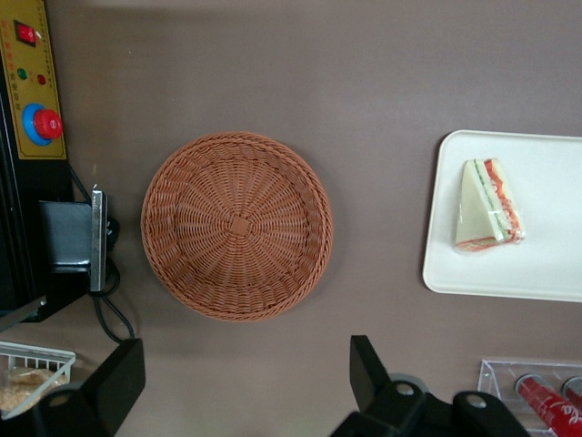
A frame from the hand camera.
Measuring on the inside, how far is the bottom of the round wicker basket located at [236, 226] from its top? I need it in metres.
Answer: 0.045 m
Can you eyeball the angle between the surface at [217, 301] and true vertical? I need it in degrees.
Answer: 42°
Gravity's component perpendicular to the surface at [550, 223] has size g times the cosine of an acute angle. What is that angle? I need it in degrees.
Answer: 0°
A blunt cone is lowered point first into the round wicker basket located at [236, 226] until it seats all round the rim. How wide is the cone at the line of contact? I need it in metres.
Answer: 0.276 m
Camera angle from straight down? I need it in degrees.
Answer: 11°
